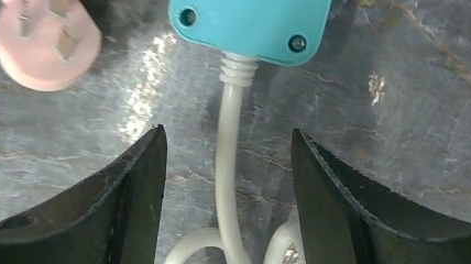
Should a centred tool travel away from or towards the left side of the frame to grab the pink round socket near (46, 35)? towards
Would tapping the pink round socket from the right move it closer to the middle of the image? no
